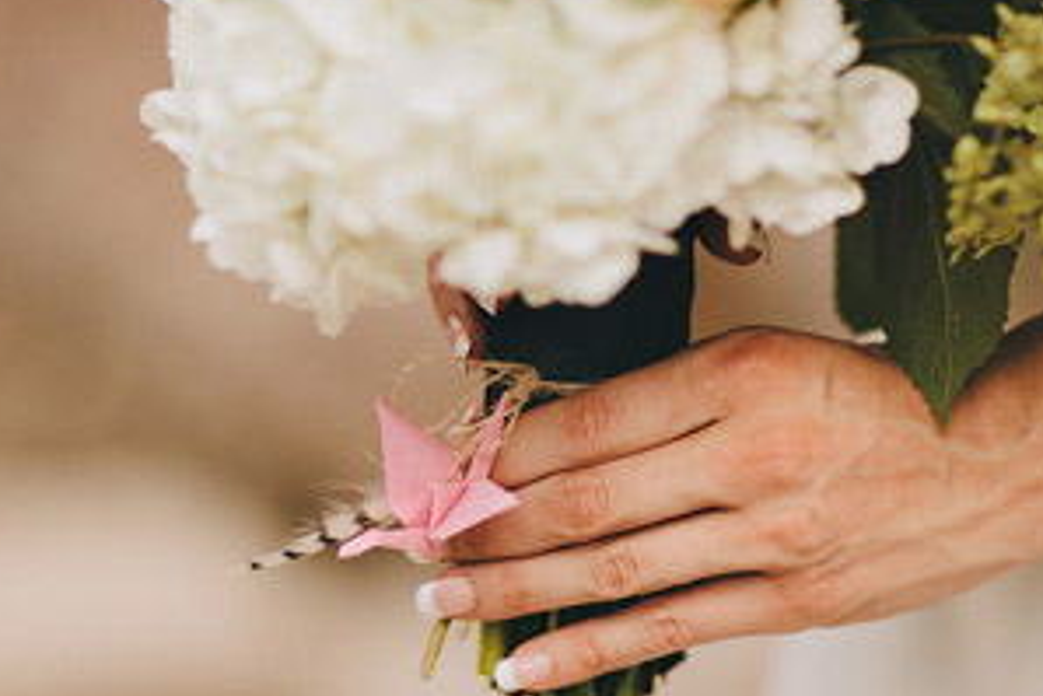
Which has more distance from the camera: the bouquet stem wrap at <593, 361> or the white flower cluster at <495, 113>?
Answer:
the bouquet stem wrap
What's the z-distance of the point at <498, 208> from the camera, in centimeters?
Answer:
60.5 cm
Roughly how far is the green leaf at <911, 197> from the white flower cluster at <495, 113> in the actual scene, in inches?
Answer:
6.2 in
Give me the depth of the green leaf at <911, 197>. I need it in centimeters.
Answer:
69.3 cm
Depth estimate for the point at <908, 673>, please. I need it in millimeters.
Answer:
947 mm
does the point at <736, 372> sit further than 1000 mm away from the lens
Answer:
no
